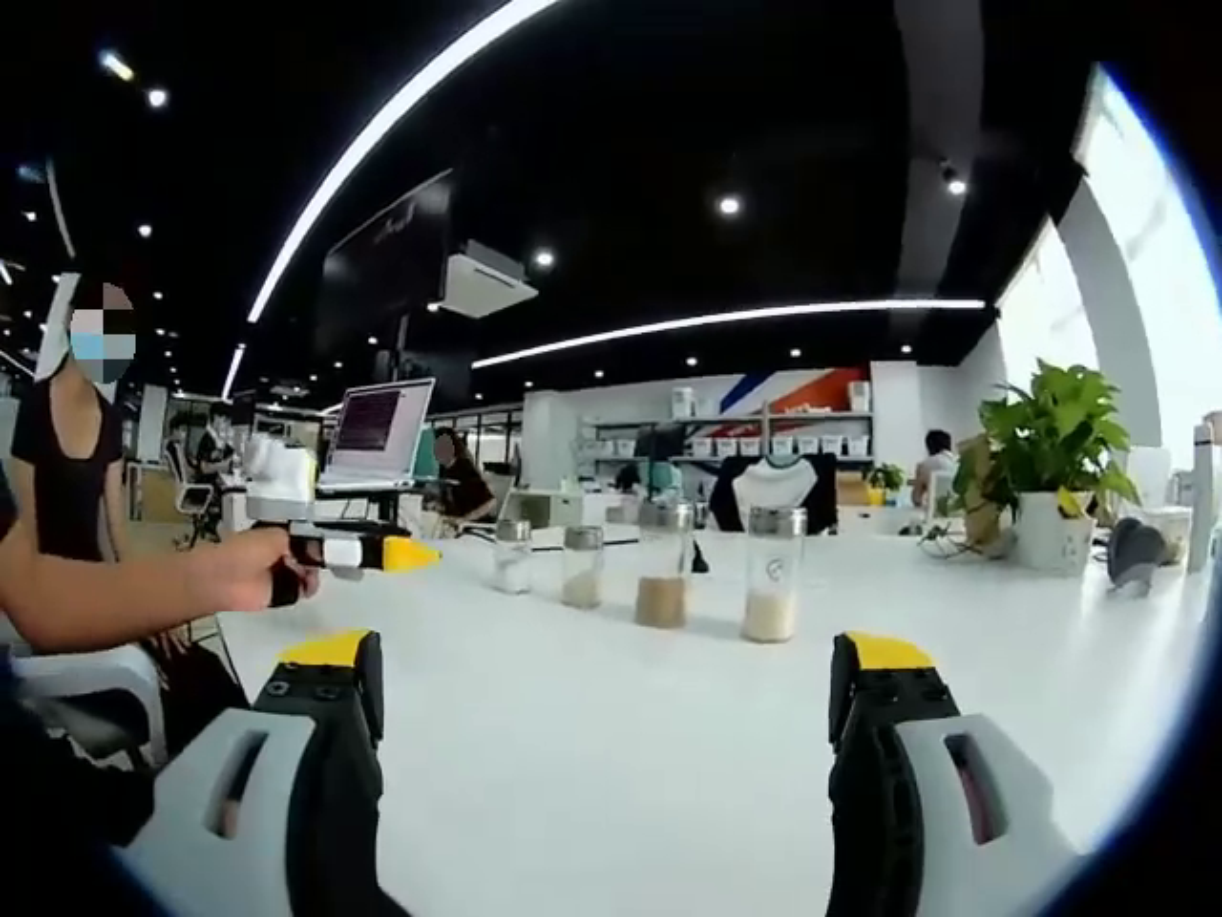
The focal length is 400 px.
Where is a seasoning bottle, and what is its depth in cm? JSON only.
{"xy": [663, 524], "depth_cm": 37.5}
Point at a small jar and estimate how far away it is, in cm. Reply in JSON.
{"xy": [774, 530], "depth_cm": 32.2}
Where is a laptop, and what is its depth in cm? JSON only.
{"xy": [375, 440], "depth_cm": 85.5}
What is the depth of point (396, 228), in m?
0.767
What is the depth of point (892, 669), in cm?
7.0
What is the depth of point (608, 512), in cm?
400.5
